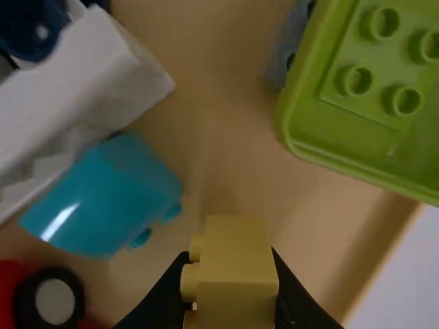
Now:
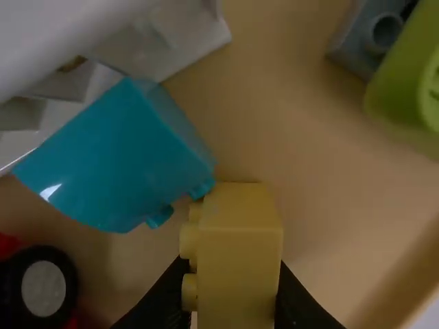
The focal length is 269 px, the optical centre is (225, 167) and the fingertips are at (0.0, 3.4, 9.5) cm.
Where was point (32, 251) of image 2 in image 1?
[42, 272]
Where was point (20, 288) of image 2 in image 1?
[34, 303]
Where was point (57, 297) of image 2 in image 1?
[67, 308]
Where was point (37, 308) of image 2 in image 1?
[51, 318]
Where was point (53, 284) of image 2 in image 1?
[63, 297]
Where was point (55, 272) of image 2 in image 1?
[64, 287]
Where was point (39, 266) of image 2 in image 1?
[49, 284]
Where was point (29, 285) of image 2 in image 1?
[42, 300]
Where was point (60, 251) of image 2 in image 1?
[65, 269]
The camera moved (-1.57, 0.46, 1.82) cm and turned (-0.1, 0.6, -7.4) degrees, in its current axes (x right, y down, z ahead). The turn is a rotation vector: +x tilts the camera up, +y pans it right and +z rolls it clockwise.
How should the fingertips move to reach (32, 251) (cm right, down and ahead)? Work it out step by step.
Same point in image 1: (42, 272)
Lens distortion: small
Without the rotation = (42, 272) rotated by (0.1, -0.6, 7.4) degrees = (26, 247)
Parallax in x = 26 - 32 = -6 px, too small to triangulate
Depth by eye ≈ 8.5 cm
Right of the camera = (x - centre x) * depth / focal length = (32 - 225) * 8.5 / 269 = -6.1 cm
Down from the camera = (y - centre y) * depth / focal length = (251 - 167) * 8.5 / 269 = 2.7 cm
Offset = (right, down, depth) - fingertips = (-6.1, 2.7, 8.5) - (0.0, 3.4, 9.5) = (-6.1, -0.7, -1.0) cm
Would closing now pinch that exact spot? no
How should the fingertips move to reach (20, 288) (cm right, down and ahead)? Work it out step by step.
Same point in image 1: (34, 303)
Lens distortion: small
Without the rotation = (34, 303) rotated by (0.1, -0.6, 7.4) degrees = (14, 277)
Parallax in y = 277 - 288 = -11 px
Pixels from centre = 277 - 167 = 110 px
Depth = (focal length * move down - pixels from centre * move ahead) / parallax = (269 * 0.46 - 110 * 1.82) / (-11) = (123.74 - 200.2) / (-11) = -76.46 / (-11) = 7.0 cm
Right of the camera = (x - centre x) * depth / focal length = (20 - 225) * 7.0 / 269 = -5.3 cm
Down from the camera = (y - centre y) * depth / focal length = (288 - 167) * 7.0 / 269 = 3.1 cm
Offset = (right, down, depth) - fingertips = (-5.3, 3.1, 7.0) - (0.0, 3.4, 9.5) = (-5.3, -0.3, -2.5) cm
Would closing now pinch that exact spot? no
